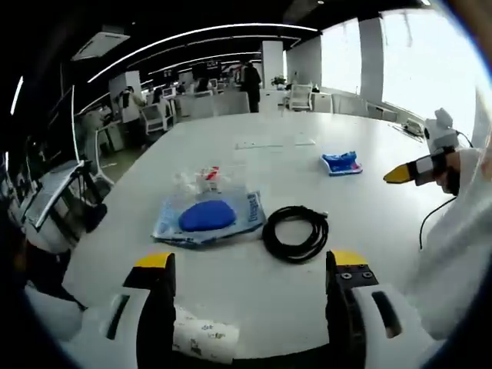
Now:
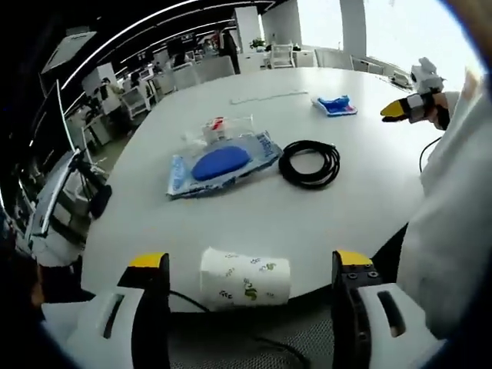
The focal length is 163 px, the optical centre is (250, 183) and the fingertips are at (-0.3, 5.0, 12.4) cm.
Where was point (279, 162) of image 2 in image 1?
[263, 229]
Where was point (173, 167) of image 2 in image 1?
[162, 209]
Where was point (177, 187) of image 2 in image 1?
[162, 231]
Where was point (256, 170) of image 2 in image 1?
[238, 234]
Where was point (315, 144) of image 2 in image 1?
[306, 211]
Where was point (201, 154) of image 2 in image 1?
[192, 202]
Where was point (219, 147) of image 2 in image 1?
[209, 198]
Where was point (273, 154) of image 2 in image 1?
[257, 220]
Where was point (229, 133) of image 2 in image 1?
[221, 186]
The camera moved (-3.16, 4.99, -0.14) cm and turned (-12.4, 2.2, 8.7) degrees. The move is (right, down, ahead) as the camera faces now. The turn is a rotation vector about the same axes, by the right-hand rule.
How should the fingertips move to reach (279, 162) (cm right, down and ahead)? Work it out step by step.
In image 1: (263, 229)
Lens distortion: small
Corrected for the turn = (263, 229) rotated by (12.4, -2.2, -8.7) degrees = (260, 191)
Parallax in y = 191 - 162 = 29 px
Pixels from centre = 191 - 183 = 8 px
Depth = (focal length × move down - pixels from centre × move ahead) / parallax = (163 × 4.99 - 8 × (-0.14)) / 29 = (813.37 - (-1.12)) / 29 = 814.49 / 29 = 28.1 cm
Right of the camera = (x - centre x) × depth / focal length = (279 - 250) × 28.1 / 163 = 5.0 cm
Down from the camera = (y - centre y) × depth / focal length = (162 - 183) × 28.1 / 163 = -3.6 cm
From the fingertips = (right, down, depth) - fingertips = (5.0, -3.6, 28.1) - (-0.3, 5.0, 12.4) = (5.3, -8.6, 15.7) cm
Would the fingertips close on that exact spot? no
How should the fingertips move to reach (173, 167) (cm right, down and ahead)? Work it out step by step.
In image 1: (162, 209)
Lens distortion: too large to triangulate
Depth by eye ≈ 29.6 cm
Right of the camera ≈ -15.4 cm
Down from the camera ≈ -3.1 cm
From the fingertips = (right, down, depth) - fingertips = (-15.4, -3.1, 29.6) - (-0.3, 5.0, 12.4) = (-15.1, -8.1, 17.2) cm
Would the fingertips close on that exact spot? no
